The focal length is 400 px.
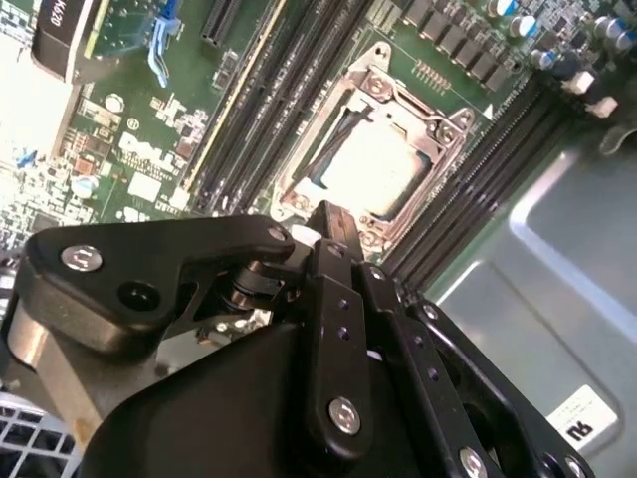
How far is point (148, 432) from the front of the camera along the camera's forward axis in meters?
0.053

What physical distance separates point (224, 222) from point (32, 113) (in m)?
0.130

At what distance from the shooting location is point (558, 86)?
184 millimetres

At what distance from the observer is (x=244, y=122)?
0.187m

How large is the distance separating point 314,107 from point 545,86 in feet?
0.381

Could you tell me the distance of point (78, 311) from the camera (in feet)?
0.201

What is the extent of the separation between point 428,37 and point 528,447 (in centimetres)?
16.4

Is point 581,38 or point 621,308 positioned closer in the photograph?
point 621,308

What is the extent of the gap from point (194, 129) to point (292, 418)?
15.7 centimetres

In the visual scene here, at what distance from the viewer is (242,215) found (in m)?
0.107

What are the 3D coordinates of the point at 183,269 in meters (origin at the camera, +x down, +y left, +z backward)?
(0.006, 0.028, -0.081)

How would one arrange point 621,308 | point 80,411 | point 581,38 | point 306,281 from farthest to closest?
point 581,38, point 621,308, point 306,281, point 80,411

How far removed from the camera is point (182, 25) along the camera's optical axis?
166 millimetres

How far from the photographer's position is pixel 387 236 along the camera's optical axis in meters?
0.226

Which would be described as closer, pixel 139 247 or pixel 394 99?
pixel 139 247

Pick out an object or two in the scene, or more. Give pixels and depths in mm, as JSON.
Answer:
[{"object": "cpu", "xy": [377, 168], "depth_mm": 202}, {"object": "socket", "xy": [299, 164], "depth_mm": 200}]

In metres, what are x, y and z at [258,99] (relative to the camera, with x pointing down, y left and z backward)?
(-0.065, 0.028, -0.182)

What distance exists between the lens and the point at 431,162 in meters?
0.205
